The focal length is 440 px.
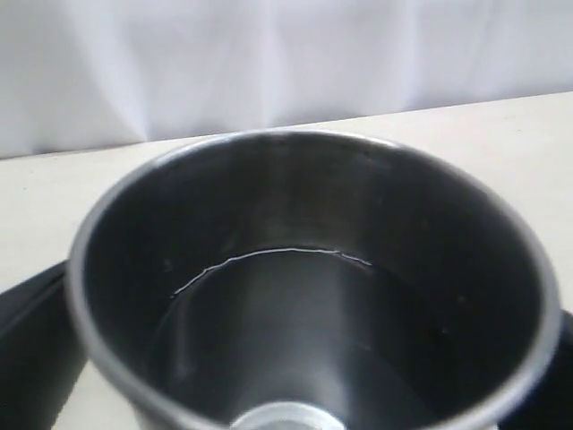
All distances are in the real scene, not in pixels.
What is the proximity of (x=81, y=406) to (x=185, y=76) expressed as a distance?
11.97 inches

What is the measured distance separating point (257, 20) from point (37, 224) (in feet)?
0.858

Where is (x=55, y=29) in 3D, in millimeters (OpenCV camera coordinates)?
(-191, -138, 371)

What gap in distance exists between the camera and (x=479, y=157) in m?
0.421

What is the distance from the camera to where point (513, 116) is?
0.501m

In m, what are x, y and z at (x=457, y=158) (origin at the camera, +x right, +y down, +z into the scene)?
(0.164, -0.035, 0.420)

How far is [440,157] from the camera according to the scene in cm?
42.2

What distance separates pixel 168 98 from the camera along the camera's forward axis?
43.3cm

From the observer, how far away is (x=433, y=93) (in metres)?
0.519

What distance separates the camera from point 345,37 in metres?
0.454

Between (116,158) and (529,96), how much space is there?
49.5cm

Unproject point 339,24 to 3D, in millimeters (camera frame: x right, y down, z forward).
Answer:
(55, -172, 446)

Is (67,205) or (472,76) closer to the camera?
(67,205)

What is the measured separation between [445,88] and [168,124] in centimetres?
31.9

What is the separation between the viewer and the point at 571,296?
0.271 metres

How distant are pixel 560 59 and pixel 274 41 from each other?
364 mm

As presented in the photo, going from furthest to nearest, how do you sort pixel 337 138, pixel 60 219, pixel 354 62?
1. pixel 354 62
2. pixel 60 219
3. pixel 337 138

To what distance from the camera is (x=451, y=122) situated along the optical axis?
19.28 inches

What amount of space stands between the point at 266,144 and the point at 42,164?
358 mm

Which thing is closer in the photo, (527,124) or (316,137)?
(316,137)

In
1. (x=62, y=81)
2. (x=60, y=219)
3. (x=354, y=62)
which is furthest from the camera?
(x=354, y=62)

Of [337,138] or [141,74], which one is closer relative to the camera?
[337,138]

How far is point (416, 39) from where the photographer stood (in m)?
0.478
